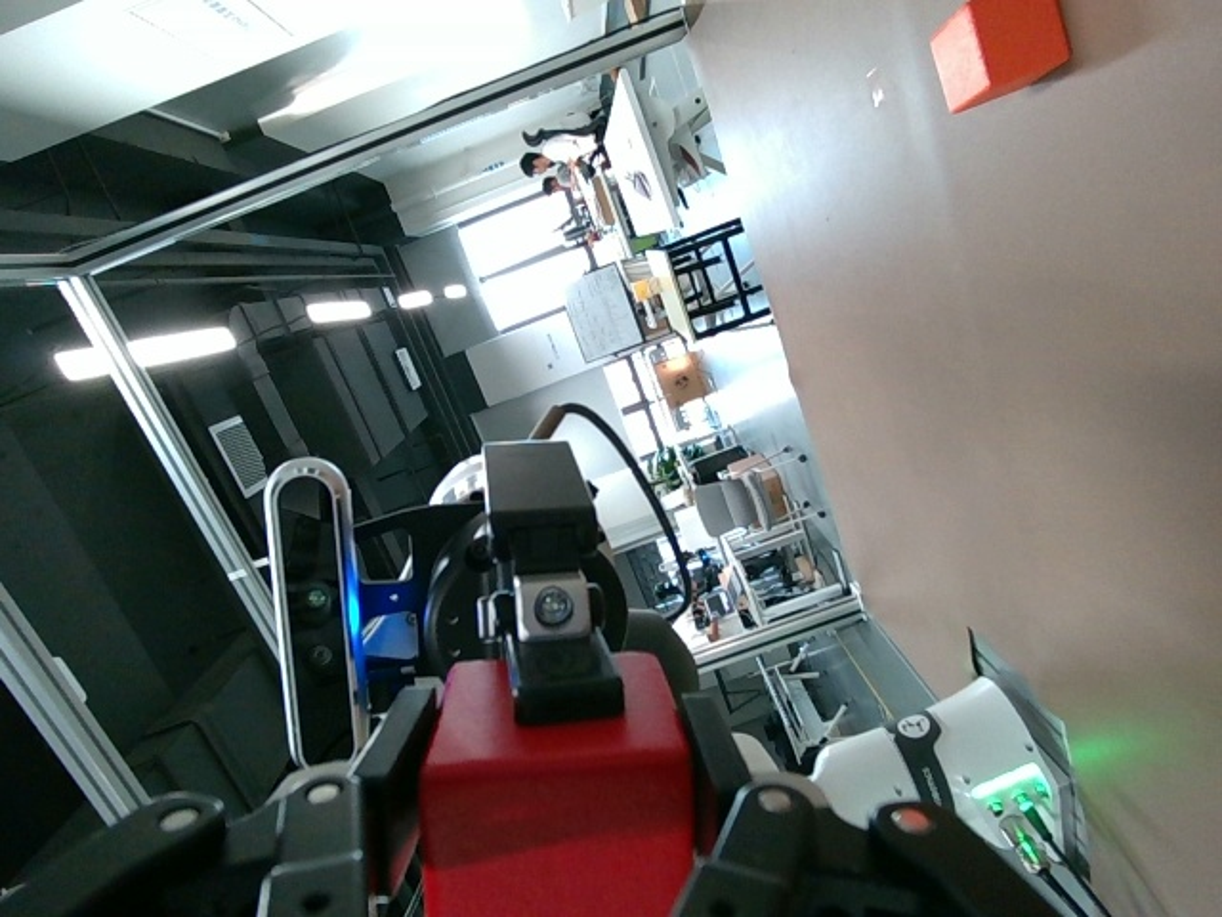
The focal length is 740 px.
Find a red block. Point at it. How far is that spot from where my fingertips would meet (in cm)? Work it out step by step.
Where the fingertips would meet: pixel (567, 730), depth ≈ 16.4 cm
Red block: pixel (545, 820), depth ≈ 13.2 cm
Forward = object depth − fingertip depth = 13.2 − 16.4 = -3.2 cm
Right of the fingertips ≈ -0.2 cm
Down from the fingertips ≈ 0.5 cm
Total distance = √(forward² + right² + down²) = √((-3.2)² + (-0.2)² + 0.5²) = 3.2 cm
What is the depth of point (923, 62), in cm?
58.1
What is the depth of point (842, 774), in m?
0.861
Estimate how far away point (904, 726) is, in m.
0.895
